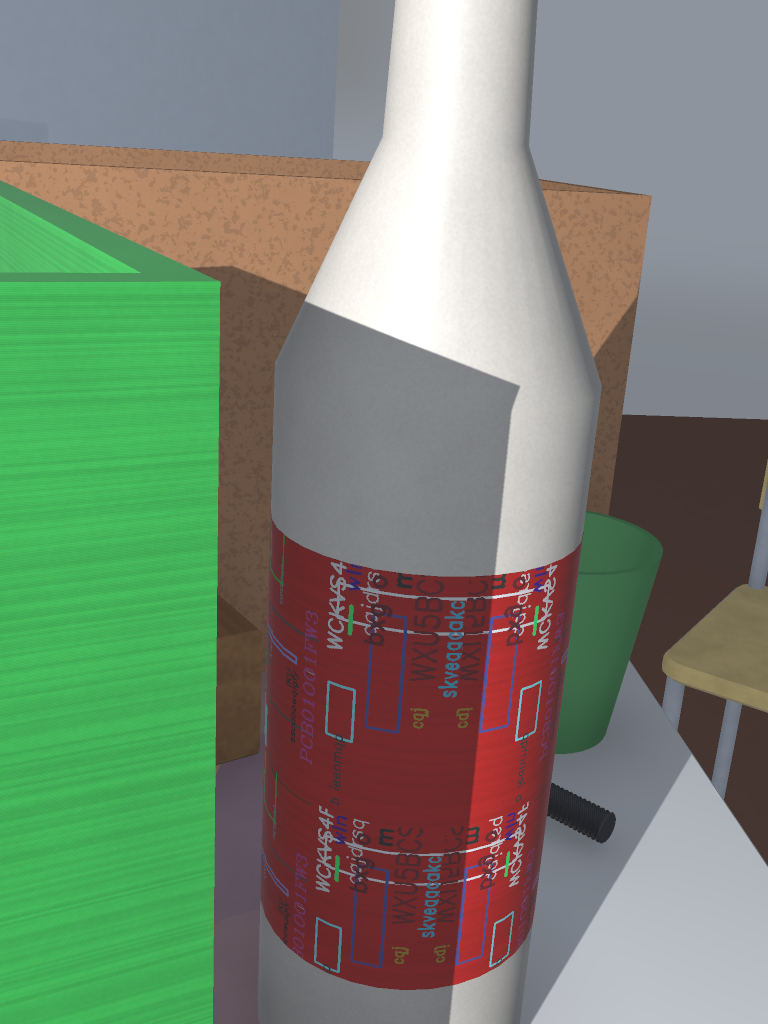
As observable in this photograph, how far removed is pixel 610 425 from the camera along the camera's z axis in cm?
49.7

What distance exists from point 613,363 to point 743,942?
9.79 inches

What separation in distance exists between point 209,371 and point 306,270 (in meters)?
0.322

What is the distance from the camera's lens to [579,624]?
1.376 ft

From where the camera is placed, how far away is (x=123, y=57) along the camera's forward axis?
4.401 meters

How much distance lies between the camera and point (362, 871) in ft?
0.839

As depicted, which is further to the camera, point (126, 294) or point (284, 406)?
point (284, 406)

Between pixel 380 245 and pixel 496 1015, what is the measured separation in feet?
0.648

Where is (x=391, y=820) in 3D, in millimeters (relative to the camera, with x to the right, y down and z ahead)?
(2, 71, 250)

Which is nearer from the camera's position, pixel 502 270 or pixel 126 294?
pixel 126 294

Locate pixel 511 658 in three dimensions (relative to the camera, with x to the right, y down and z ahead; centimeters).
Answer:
(2.8, 3.3, 24.1)

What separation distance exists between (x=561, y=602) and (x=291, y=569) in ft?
0.205

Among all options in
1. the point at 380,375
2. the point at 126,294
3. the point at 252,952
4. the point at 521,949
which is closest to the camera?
the point at 126,294

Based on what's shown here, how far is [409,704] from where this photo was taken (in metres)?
0.239

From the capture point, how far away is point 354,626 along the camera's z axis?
0.777ft

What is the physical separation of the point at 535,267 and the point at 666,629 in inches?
107.25

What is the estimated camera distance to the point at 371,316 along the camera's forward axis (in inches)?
8.76

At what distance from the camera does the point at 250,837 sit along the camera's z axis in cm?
38.3

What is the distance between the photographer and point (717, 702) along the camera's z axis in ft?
8.107

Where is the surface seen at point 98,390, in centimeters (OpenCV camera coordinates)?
(-3.3, -1.4, 12.6)

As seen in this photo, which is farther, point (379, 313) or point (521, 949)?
point (521, 949)

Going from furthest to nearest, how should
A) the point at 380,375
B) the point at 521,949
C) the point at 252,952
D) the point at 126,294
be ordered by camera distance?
the point at 252,952, the point at 521,949, the point at 380,375, the point at 126,294

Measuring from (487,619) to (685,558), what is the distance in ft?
10.609
